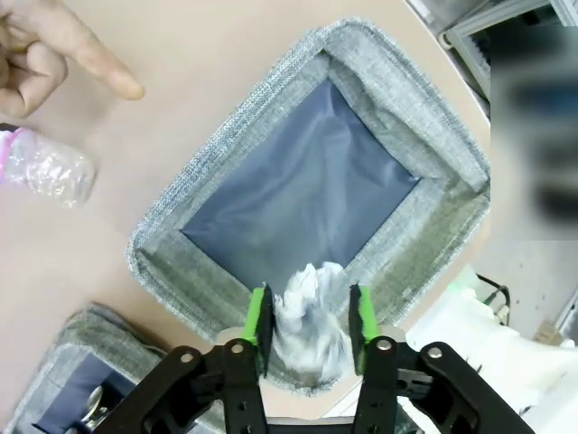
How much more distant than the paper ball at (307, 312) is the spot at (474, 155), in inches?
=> 5.4
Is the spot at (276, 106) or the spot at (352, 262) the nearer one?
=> spot at (276, 106)
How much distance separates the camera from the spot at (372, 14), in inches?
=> 12.5
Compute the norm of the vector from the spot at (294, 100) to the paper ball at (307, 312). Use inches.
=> 8.9
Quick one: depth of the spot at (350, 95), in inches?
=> 12.2
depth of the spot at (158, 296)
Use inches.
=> 9.4
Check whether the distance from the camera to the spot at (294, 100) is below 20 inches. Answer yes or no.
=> Yes
